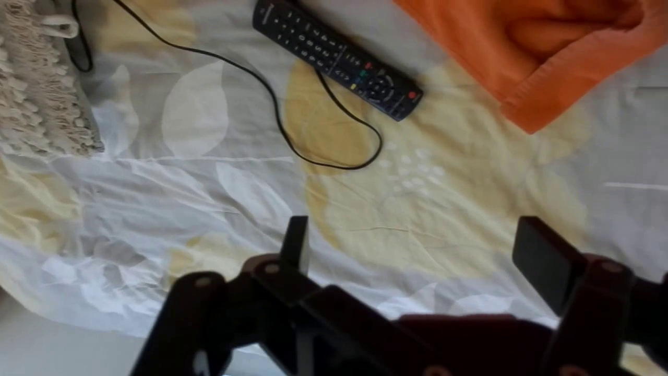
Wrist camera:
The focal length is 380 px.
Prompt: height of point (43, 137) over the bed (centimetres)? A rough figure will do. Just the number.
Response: 10

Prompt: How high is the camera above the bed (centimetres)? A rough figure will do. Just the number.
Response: 43

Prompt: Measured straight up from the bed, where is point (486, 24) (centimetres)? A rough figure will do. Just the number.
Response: 3

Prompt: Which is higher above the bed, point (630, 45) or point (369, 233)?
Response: point (630, 45)

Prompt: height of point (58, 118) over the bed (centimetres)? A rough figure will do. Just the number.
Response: 8

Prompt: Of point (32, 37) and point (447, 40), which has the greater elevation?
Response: point (32, 37)

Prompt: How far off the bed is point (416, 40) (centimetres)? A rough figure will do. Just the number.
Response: 0

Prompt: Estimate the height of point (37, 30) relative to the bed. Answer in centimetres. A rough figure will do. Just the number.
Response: 8

